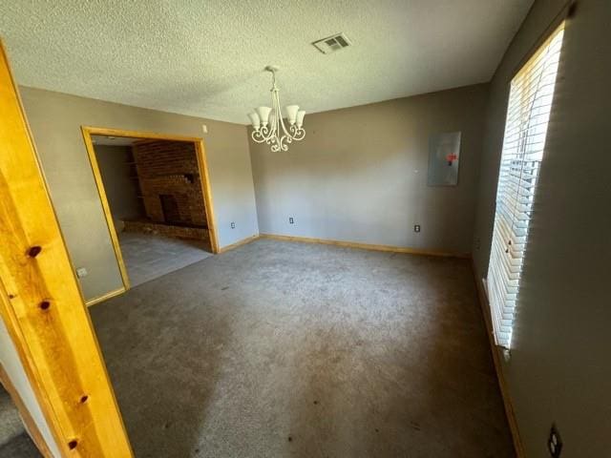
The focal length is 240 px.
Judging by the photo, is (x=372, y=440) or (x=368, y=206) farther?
(x=368, y=206)

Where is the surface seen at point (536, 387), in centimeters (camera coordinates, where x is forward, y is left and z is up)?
(101, -97, -67)

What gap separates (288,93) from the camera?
2938 millimetres

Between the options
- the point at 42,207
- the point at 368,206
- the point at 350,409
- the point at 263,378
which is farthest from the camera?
the point at 368,206

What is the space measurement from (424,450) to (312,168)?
152 inches

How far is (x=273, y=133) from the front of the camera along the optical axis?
2621 mm

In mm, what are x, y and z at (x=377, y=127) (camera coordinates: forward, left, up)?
(3654, -1099, 1551)

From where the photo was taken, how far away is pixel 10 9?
1.28 m

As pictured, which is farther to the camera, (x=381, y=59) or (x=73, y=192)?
(x=73, y=192)

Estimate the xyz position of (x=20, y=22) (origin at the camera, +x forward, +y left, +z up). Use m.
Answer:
(1.39, 1.65, 1.20)

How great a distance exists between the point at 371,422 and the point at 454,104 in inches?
142

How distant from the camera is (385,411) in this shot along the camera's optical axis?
1399 millimetres

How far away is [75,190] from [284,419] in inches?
126

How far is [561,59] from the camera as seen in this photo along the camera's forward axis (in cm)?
101

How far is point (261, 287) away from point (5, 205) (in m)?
2.56

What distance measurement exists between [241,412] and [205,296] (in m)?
1.67

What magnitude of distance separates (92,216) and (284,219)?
117 inches

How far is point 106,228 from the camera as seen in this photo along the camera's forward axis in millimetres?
2988

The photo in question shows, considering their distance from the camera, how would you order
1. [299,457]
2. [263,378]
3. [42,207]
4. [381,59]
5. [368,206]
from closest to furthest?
[42,207], [299,457], [263,378], [381,59], [368,206]

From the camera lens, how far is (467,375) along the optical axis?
1600mm

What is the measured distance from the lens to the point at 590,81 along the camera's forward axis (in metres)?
0.79

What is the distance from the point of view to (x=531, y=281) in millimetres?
1145

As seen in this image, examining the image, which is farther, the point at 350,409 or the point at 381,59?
the point at 381,59
